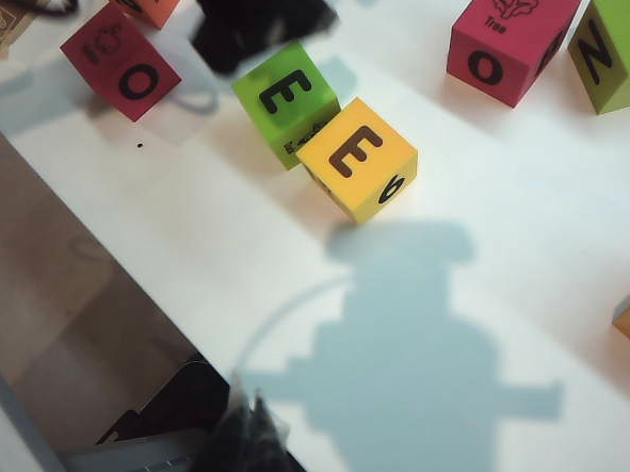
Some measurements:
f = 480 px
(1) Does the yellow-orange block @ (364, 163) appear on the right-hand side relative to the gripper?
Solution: Yep
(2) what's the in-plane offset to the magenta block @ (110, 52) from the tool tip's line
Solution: Left 12.4 centimeters; up 0.5 centimeters
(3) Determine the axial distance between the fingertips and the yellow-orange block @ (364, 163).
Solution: 19.0 centimeters
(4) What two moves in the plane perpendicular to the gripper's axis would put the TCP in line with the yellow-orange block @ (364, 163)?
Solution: Right 4.4 centimeters; down 3.4 centimeters
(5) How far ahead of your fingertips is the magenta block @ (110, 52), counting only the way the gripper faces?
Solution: 28.2 centimeters
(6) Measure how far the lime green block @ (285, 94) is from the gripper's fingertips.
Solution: 23.1 centimeters
